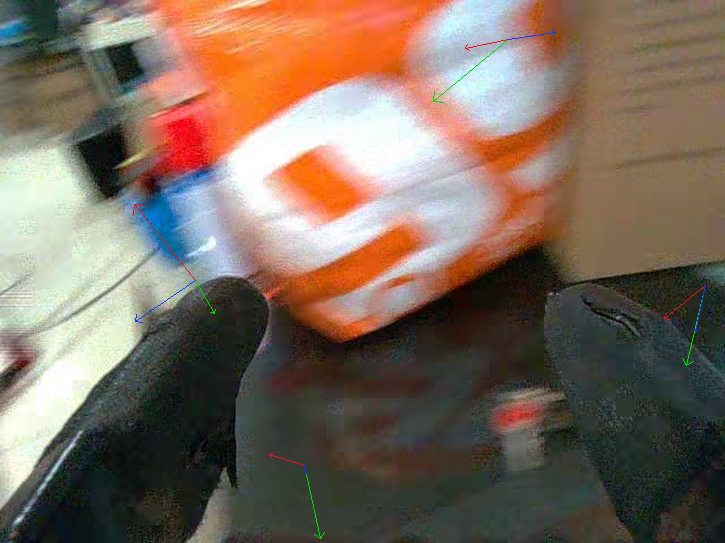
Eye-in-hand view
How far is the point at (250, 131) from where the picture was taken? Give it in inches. 12.7 inches
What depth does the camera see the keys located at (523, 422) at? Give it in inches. 13.6 inches
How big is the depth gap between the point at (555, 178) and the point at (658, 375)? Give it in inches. 13.8 inches
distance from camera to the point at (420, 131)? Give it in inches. 13.1 inches
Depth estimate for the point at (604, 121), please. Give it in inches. 13.8 inches
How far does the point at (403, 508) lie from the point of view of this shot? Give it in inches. 12.7 inches
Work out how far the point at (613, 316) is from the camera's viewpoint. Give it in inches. 3.1 inches
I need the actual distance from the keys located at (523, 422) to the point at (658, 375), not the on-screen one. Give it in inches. 12.0 inches
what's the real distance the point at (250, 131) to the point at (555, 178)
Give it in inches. 10.7 inches
